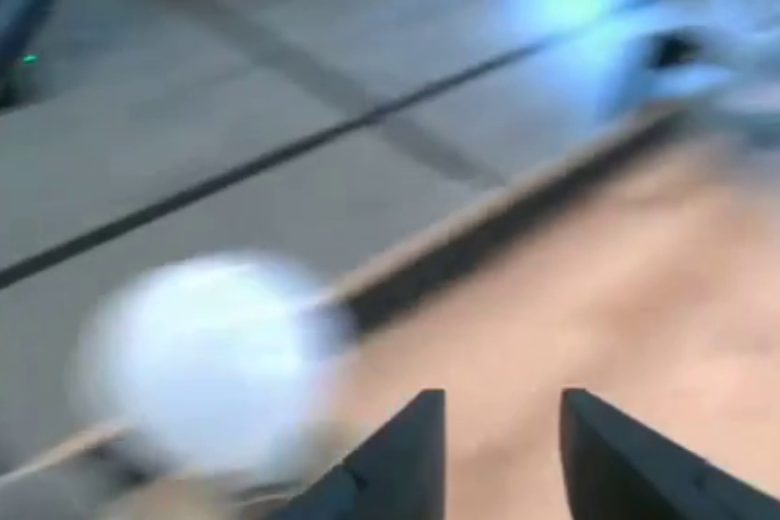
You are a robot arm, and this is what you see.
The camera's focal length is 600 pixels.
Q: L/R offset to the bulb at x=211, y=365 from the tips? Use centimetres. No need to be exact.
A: 7 cm to the left
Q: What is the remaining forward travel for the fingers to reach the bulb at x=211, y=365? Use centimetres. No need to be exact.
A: Roughly 3 cm
